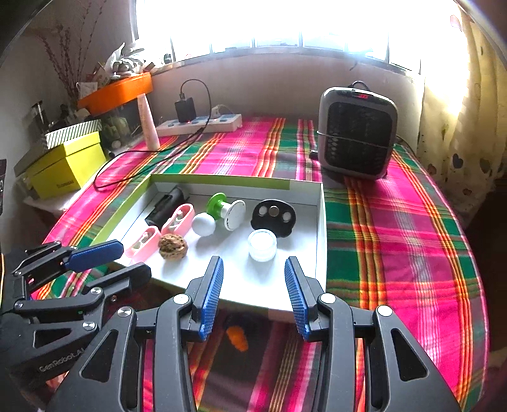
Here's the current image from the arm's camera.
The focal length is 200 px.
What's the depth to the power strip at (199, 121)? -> 0.458 meters.
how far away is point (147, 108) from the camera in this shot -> 0.348 meters.
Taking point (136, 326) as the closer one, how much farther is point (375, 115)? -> 0.134 meters.
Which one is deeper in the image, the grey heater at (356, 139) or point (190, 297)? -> The grey heater at (356, 139).
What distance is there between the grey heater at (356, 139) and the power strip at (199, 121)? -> 0.387 meters.
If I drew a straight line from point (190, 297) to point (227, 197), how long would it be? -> 0.183 meters.
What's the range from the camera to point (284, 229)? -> 0.195 meters.
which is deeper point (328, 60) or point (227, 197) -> Point (328, 60).
